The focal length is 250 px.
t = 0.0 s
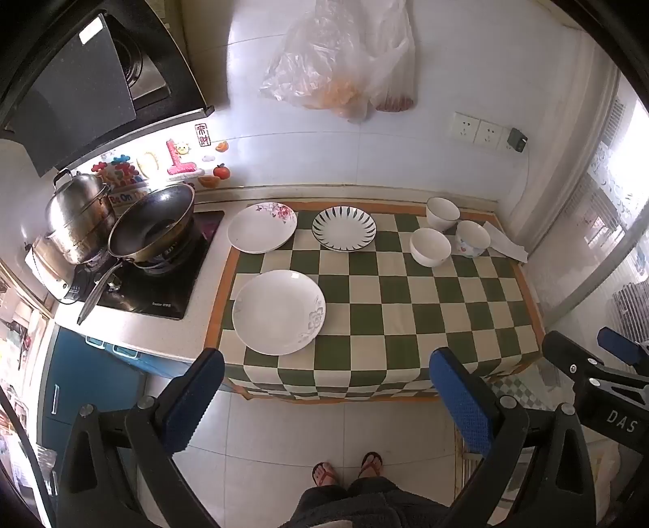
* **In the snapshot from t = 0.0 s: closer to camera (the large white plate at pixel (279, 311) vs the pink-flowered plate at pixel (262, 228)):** The large white plate
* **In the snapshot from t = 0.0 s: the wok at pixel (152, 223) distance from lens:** 63 centimeters
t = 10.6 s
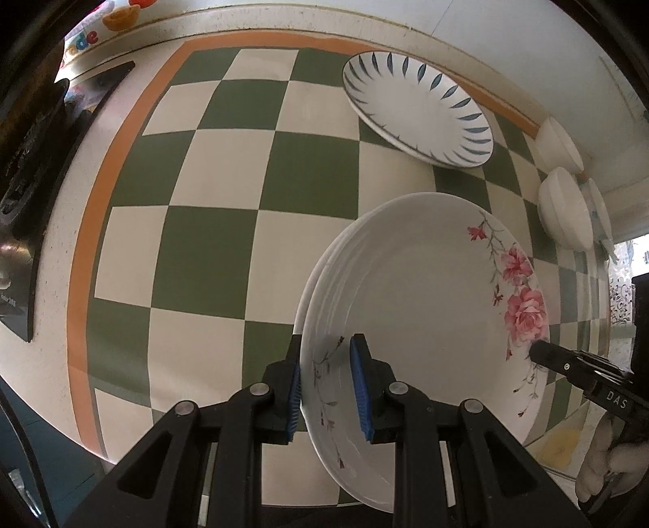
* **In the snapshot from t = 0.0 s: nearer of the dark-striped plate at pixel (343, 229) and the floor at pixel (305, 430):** The dark-striped plate
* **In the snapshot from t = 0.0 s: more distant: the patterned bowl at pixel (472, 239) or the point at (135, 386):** The point at (135, 386)
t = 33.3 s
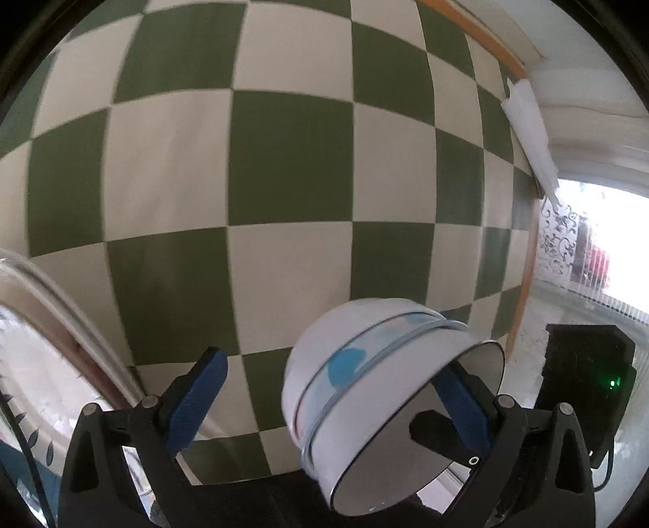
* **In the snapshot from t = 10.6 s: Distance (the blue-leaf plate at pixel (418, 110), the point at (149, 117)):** 29 centimeters
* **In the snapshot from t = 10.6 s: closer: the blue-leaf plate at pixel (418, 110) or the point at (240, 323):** The point at (240, 323)
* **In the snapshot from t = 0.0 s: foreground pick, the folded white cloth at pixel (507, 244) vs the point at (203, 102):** The point at (203, 102)
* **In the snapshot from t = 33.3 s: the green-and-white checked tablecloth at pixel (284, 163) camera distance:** 13 centimeters
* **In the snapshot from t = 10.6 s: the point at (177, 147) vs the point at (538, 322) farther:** The point at (177, 147)
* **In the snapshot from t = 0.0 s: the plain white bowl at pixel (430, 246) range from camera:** 62 centimeters
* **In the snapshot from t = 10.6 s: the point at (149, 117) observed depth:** 17 centimeters
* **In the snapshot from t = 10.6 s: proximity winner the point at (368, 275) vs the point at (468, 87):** The point at (368, 275)
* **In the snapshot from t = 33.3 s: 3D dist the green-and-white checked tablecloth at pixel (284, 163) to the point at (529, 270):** 38 centimeters
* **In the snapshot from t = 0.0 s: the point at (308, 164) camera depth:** 69 centimeters
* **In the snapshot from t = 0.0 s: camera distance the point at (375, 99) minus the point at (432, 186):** -28 centimeters
